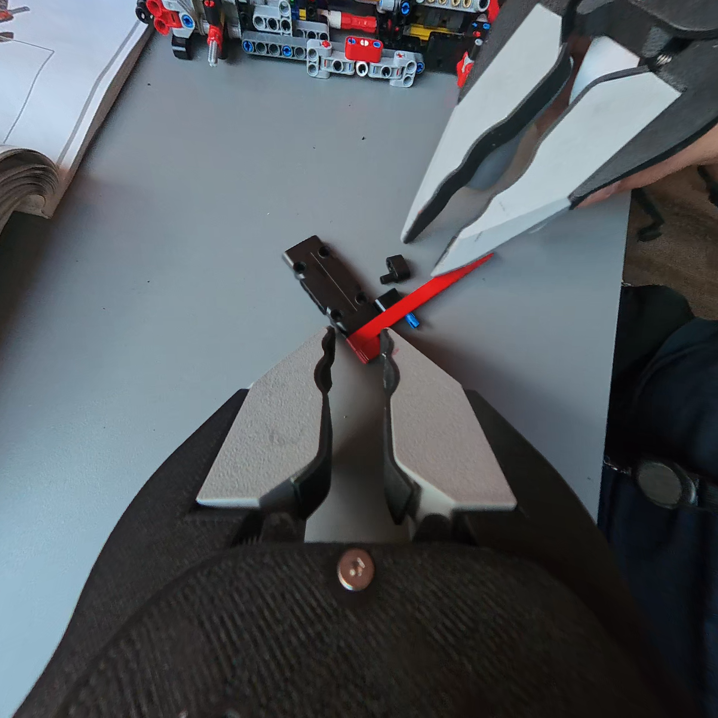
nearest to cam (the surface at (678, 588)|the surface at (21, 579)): the surface at (21, 579)
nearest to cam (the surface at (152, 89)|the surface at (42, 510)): the surface at (42, 510)
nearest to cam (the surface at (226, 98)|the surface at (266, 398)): the surface at (266, 398)
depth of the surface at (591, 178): 11.8cm
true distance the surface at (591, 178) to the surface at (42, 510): 25.4cm
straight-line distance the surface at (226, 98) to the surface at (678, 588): 41.0cm
